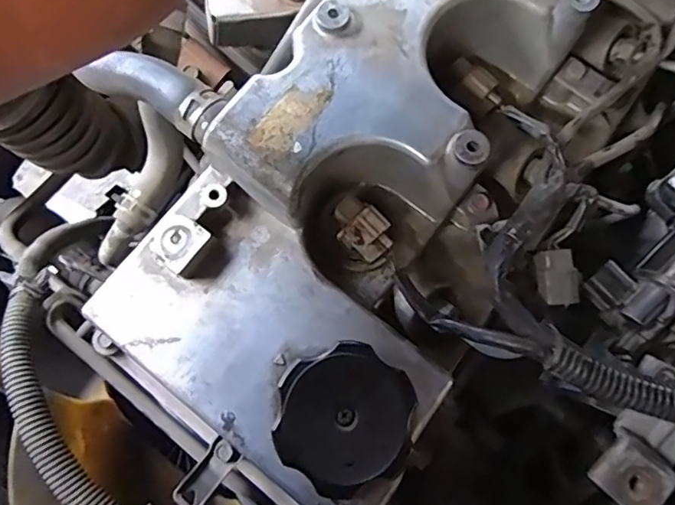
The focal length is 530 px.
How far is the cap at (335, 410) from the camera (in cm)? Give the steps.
Edge pixels: (374, 350), (282, 463)
Actual size ~ 7.0 cm
Size in the image = sqrt((374 - 282)**2 + (463 - 350)**2) = 146 px
Depth = focal length * actual size / size in the image = 530 * 7.0 / 146 = 25.4 cm
